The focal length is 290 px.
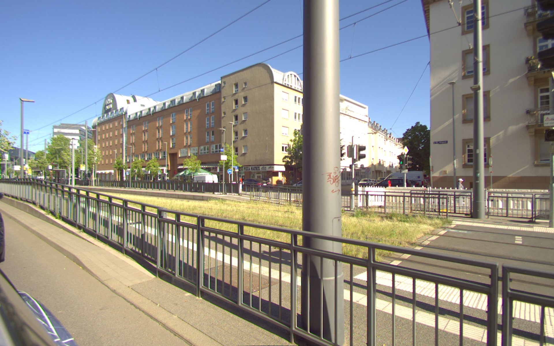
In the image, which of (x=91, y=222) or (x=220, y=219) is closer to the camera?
(x=91, y=222)

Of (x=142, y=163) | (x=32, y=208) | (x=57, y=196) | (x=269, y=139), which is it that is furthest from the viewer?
(x=142, y=163)

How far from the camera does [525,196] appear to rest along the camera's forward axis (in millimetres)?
11552

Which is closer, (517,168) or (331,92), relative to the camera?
(331,92)

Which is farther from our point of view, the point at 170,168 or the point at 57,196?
the point at 170,168

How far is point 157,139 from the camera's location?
7074 centimetres

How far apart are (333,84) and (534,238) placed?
8.12 meters

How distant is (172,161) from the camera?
6761cm

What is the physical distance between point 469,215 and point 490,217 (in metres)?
0.68

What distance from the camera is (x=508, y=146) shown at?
1911 centimetres

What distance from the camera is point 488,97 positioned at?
1988 centimetres

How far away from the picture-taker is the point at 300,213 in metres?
12.1

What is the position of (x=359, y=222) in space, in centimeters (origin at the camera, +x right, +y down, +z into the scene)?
(288, 162, 958)

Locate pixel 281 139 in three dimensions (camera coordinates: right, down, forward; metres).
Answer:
(1.36, -4.96, 45.30)

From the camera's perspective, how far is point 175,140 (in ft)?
212

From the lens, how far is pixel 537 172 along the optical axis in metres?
18.1

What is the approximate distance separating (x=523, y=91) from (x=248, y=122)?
35.6 m

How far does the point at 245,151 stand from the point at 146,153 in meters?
38.3

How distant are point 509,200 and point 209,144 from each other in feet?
163

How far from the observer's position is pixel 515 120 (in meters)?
18.9

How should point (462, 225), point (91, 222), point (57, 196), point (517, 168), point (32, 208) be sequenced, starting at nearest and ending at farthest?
point (91, 222) → point (57, 196) → point (462, 225) → point (32, 208) → point (517, 168)

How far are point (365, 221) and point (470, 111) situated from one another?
16547 millimetres

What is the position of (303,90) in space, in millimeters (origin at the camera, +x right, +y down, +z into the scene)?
(276, -701, 2530)
